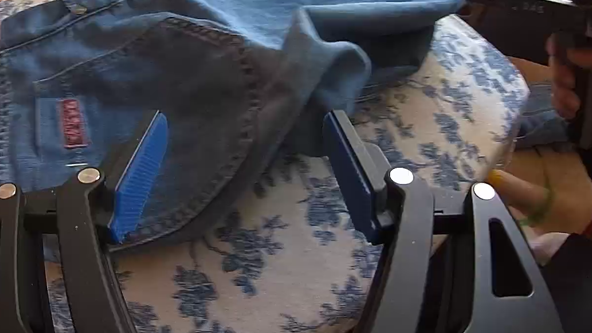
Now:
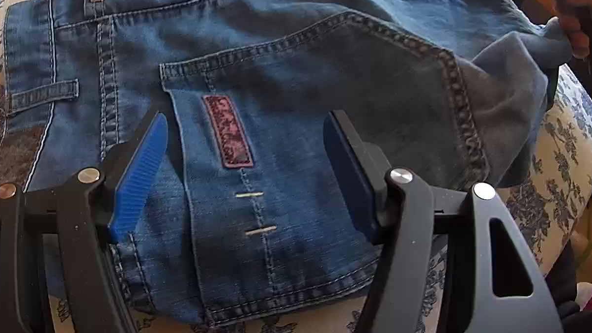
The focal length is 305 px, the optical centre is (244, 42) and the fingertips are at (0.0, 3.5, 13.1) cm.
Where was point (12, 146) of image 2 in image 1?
out of view
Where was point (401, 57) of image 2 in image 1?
[204, 48]
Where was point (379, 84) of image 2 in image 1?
[187, 73]
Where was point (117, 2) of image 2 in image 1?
[8, 39]
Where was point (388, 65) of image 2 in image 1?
[194, 56]
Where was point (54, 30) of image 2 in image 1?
out of view
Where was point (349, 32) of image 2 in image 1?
[166, 34]
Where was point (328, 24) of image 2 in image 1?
[152, 31]
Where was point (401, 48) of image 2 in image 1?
[204, 41]
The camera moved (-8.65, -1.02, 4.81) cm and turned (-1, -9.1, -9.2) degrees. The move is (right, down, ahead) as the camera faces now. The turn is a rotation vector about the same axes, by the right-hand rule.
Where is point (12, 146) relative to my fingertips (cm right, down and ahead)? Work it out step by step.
In image 1: out of view, so can't triangulate
Estimated depth ≈ 13.0 cm
Right of the camera ≈ -13.4 cm
Down from the camera ≈ 6.0 cm
From the fingertips = (right, down, depth) - fingertips = (-13.4, 6.0, 13.0) - (0.0, 3.5, 13.1) = (-13.4, 2.5, -0.1) cm
Between the fingers? no
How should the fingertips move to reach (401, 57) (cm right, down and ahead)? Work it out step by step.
In image 1: (204, 48)
Lens distortion: too large to triangulate
Estimated depth ≈ 16.3 cm
Right of the camera ≈ 9.3 cm
Down from the camera ≈ 0.9 cm
From the fingertips = (right, down, depth) - fingertips = (9.3, 0.9, 16.3) - (0.0, 3.5, 13.1) = (9.3, -2.6, 3.2) cm
Between the fingers? no
